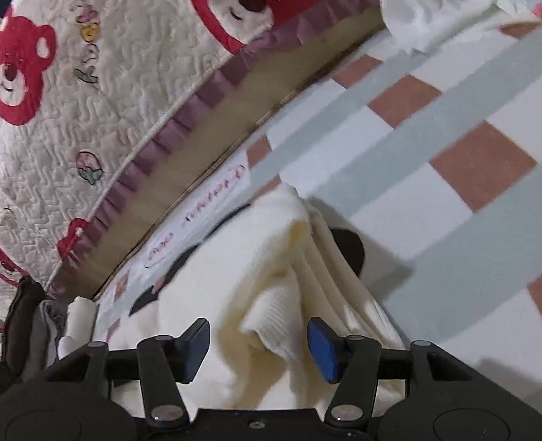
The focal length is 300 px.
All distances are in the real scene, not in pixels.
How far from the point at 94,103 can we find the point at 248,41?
292 millimetres

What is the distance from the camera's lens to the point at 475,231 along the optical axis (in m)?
0.172

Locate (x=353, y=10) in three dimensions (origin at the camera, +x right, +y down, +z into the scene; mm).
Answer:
(138, -352, 405)

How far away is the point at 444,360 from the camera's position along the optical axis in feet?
0.245

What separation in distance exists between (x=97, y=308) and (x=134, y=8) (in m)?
0.696

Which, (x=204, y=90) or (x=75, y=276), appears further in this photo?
(x=75, y=276)

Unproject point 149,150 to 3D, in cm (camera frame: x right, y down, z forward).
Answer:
(-22.5, -13.5, 53.2)

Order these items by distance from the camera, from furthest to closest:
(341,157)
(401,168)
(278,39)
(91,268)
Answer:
(91,268)
(278,39)
(341,157)
(401,168)

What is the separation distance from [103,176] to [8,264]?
1.669ft

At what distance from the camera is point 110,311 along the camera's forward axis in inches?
23.38

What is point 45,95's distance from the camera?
425 millimetres

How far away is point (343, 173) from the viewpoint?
11.88 inches

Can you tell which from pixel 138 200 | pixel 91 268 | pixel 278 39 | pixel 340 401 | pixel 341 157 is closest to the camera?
pixel 340 401

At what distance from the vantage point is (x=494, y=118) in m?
0.200

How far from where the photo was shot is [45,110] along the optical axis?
1.454 feet

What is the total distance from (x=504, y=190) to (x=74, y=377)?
0.831 feet

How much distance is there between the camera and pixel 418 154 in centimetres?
24.4

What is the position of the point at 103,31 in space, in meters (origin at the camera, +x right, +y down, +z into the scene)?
(-0.268, -0.327, 0.382)

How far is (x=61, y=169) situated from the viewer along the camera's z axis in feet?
1.728

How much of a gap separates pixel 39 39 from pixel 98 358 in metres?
0.599

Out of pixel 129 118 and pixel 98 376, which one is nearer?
pixel 98 376

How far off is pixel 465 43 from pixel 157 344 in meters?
0.417

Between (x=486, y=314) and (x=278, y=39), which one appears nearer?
(x=486, y=314)
